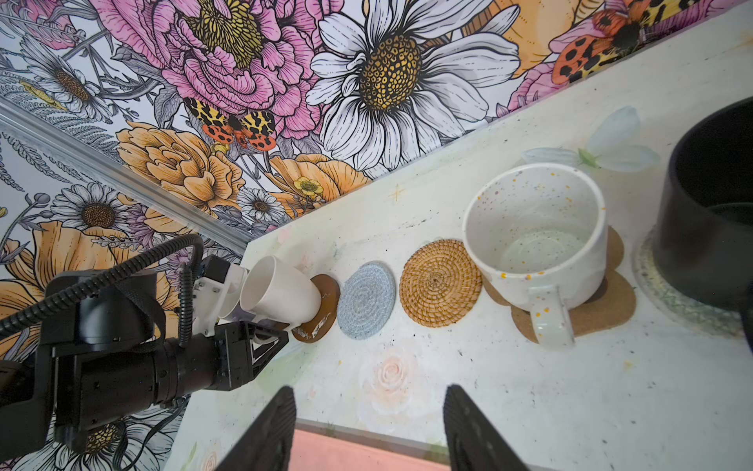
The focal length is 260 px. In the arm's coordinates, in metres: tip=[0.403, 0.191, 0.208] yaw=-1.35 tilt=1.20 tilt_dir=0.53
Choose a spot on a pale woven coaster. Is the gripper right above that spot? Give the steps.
Pale woven coaster: at (672, 293)
Spot straight below the gripper: (511, 428)
Gap right in the picture ≈ 0.136 m
Gap up in the picture ≈ 0.073 m
Picture right, in the arm's axes = (cos(yaw), sin(yaw)) = (cos(-1.35), sin(-1.35)) = (0.219, -0.976)
Picture up, in the arm's axes = (-sin(yaw), cos(yaw)) = (0.976, 0.219)
Move = gap right × picture right + gap up × picture up = 0.136 × (0.219, -0.976) + 0.073 × (0.976, 0.219) = (0.101, -0.117) m
New position = tip + move = (0.403, 0.191) + (0.101, -0.117) = (0.504, 0.074) m
Length of the move = √(0.101² + (-0.117)²) = 0.155 m
Lined up (within 0.02 m)? 0.155 ≥ 0.02, so no
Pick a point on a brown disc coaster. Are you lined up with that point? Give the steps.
Brown disc coaster: at (324, 312)
Spot straight below the gripper: (511, 428)
Gap right in the picture ≈ -0.229 m
Gap up in the picture ≈ 0.154 m
Picture right, in the arm's axes = (cos(yaw), sin(yaw)) = (cos(-1.35), sin(-1.35)) = (0.219, -0.976)
Picture up, in the arm's axes = (-sin(yaw), cos(yaw)) = (0.976, 0.219)
Move = gap right × picture right + gap up × picture up = -0.229 × (0.219, -0.976) + 0.154 × (0.976, 0.219) = (0.100, 0.257) m
New position = tip + move = (0.403, 0.191) + (0.100, 0.257) = (0.503, 0.448) m
Length of the move = √(0.100² + 0.257²) = 0.276 m
Lined up (within 0.02 m)? 0.276 ≥ 0.02, so no
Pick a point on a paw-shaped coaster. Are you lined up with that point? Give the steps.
Paw-shaped coaster: at (611, 305)
Spot straight below the gripper: (511, 428)
Gap right in the picture ≈ 0.101 m
Gap up in the picture ≈ 0.075 m
Picture right, in the arm's axes = (cos(yaw), sin(yaw)) = (cos(-1.35), sin(-1.35)) = (0.219, -0.976)
Picture up, in the arm's axes = (-sin(yaw), cos(yaw)) = (0.976, 0.219)
Move = gap right × picture right + gap up × picture up = 0.101 × (0.219, -0.976) + 0.075 × (0.976, 0.219) = (0.095, -0.082) m
New position = tip + move = (0.403, 0.191) + (0.095, -0.082) = (0.498, 0.109) m
Length of the move = √(0.095² + (-0.082)²) = 0.125 m
Lined up (within 0.02 m)? 0.125 ≥ 0.02, so no
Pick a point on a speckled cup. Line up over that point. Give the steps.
Speckled cup: at (537, 236)
Spot straight below the gripper: (511, 428)
Gap right in the picture ≈ 0.074 m
Gap up in the picture ≈ 0.146 m
Picture right, in the arm's axes = (cos(yaw), sin(yaw)) = (cos(-1.35), sin(-1.35)) = (0.219, -0.976)
Picture up, in the arm's axes = (-sin(yaw), cos(yaw)) = (0.976, 0.219)
Move = gap right × picture right + gap up × picture up = 0.074 × (0.219, -0.976) + 0.146 × (0.976, 0.219) = (0.159, -0.040) m
New position = tip + move = (0.403, 0.191) + (0.159, -0.040) = (0.562, 0.151) m
Length of the move = √(0.159² + (-0.040)²) = 0.164 m
Lined up before moving (within 0.02 m)? 0.164 ≥ 0.02, so no
